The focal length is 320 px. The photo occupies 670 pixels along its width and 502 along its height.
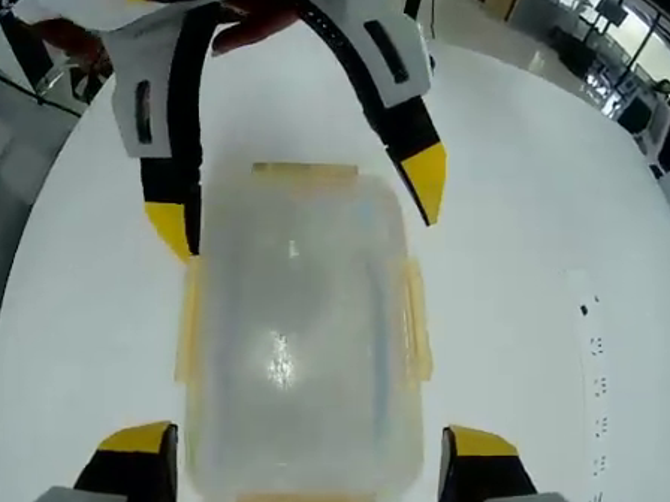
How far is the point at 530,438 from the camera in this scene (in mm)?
189

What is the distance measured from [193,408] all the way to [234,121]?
0.268 metres

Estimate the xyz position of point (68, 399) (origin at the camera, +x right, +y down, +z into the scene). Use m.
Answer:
(-0.202, 0.111, 0.155)

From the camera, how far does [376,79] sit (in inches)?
4.08

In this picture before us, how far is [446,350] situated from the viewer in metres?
0.216

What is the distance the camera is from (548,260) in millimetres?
268

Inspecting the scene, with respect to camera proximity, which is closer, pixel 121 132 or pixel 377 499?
pixel 121 132

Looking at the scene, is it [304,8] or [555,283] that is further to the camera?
[555,283]

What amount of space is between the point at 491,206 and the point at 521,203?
0.155 feet

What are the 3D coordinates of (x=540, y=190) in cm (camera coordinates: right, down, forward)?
(24.5, -7.5, 31.3)

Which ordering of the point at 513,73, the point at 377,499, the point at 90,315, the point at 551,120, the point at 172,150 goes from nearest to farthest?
the point at 172,150 < the point at 377,499 < the point at 90,315 < the point at 551,120 < the point at 513,73

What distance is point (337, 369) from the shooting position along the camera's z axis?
0.657ft

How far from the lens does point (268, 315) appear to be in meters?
0.211

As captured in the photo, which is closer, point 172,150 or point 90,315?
point 172,150

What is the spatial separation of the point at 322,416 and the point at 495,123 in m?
0.397

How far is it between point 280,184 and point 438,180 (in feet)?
0.526

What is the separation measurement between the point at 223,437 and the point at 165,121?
0.185 metres

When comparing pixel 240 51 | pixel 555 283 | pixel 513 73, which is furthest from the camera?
pixel 513 73

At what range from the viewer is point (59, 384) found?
6.24 inches

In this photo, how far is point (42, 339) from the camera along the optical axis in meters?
0.170

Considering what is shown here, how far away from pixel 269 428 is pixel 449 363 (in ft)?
0.442

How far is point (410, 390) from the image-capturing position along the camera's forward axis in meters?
0.199

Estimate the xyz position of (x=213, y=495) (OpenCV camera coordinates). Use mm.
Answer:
(-76, 160, 149)
